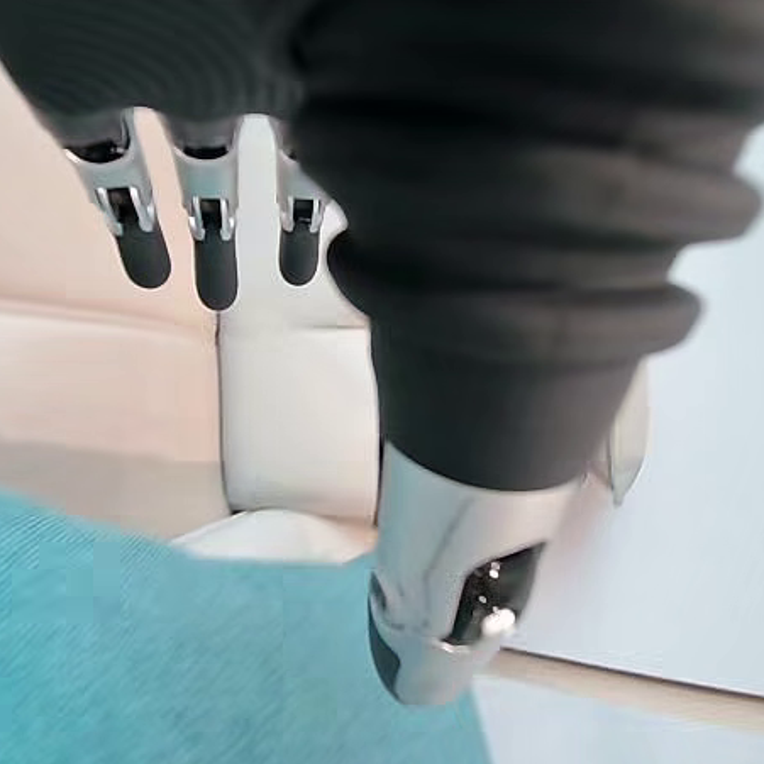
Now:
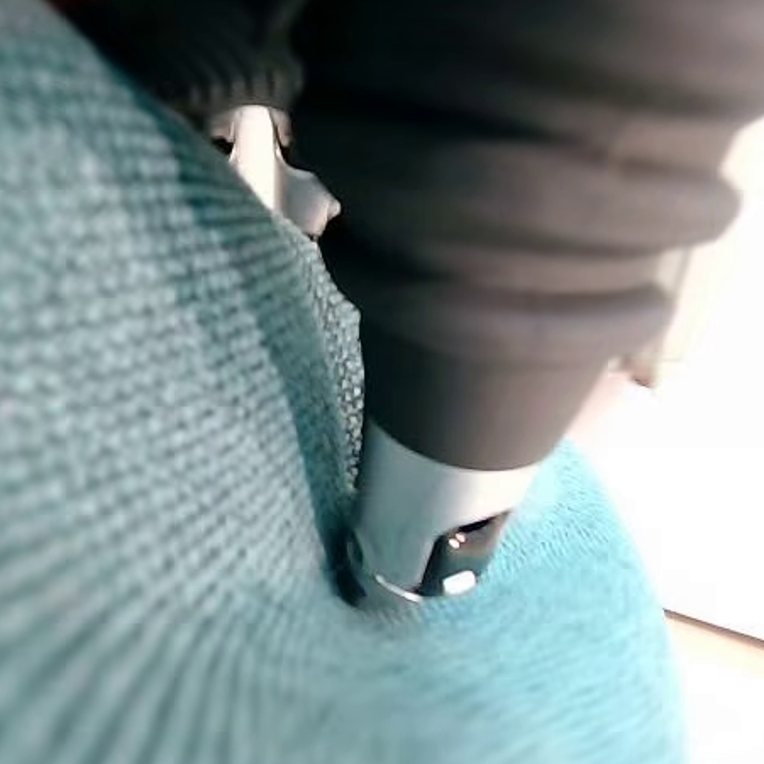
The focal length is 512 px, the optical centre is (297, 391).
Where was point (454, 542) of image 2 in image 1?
on the gripper
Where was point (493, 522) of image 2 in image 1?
on the gripper
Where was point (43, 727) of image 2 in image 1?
out of view
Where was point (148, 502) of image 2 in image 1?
out of view
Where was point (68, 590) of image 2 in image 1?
out of view
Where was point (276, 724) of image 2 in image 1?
out of view
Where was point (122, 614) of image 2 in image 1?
out of view
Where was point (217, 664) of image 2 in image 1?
out of view
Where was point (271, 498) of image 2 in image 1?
out of view
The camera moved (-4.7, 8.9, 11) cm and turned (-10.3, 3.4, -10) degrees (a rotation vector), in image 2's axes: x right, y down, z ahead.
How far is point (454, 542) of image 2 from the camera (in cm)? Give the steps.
Match in image 1: it moves with the camera, so can't triangulate
Estimated depth ≈ 7.7 cm
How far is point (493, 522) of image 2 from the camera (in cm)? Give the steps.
Match in image 1: it moves with the camera, so can't triangulate
Estimated depth ≈ 7.5 cm
